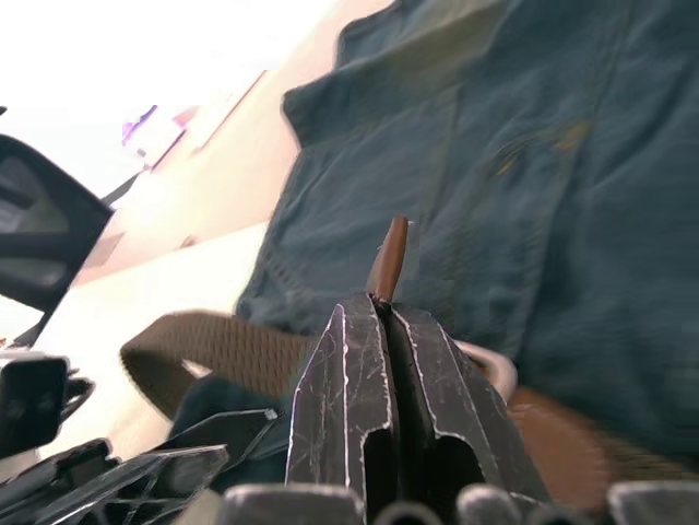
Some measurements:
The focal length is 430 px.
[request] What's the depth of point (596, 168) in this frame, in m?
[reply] It's 0.181m away.
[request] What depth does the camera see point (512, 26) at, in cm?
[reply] Point (512, 26) sits about 27.2cm away.
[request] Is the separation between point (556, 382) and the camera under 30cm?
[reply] yes
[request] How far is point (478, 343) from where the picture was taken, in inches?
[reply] Roughly 6.8in.
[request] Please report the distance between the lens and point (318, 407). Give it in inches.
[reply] Estimated at 2.4in.
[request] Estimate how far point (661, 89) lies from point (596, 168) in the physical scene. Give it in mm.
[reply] roughly 44mm
